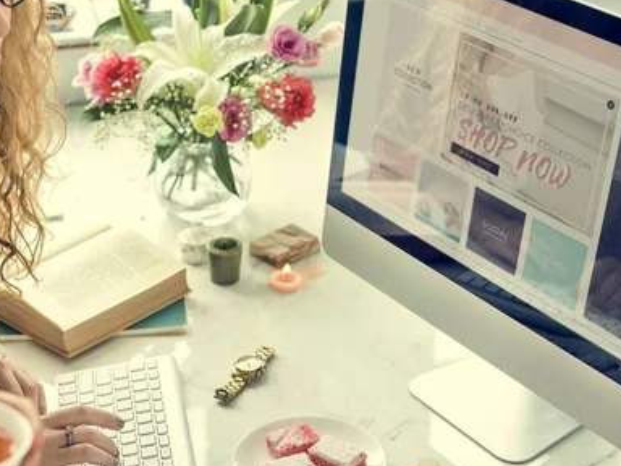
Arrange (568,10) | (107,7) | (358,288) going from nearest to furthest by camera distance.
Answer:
(568,10) < (358,288) < (107,7)

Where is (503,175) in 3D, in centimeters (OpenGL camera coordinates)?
(20, 6, -127)

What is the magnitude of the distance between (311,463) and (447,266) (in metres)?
0.27

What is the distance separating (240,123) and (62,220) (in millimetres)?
350

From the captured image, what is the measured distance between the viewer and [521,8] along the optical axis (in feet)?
3.97

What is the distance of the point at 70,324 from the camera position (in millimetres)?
1513

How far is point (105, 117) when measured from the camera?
1672 mm

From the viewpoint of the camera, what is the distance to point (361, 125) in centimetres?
145

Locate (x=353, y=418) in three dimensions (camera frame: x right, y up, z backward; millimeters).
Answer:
(49, -213, -1416)

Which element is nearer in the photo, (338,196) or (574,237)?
(574,237)

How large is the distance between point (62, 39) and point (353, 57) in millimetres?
871

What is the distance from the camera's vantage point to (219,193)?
1.79 meters

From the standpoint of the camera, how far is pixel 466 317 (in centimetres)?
137

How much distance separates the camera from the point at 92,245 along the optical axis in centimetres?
168

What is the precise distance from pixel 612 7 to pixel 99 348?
1342mm

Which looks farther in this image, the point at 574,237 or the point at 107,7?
the point at 107,7

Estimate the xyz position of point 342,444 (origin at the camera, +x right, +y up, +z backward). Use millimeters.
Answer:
(34, -229, -1335)

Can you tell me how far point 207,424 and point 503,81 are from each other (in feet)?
1.69

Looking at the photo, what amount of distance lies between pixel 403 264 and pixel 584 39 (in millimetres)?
380

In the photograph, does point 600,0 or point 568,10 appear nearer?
point 568,10

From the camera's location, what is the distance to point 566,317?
1255 mm

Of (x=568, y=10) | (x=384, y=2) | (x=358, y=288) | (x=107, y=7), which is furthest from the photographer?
(x=107, y=7)

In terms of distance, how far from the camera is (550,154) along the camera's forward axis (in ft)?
4.00
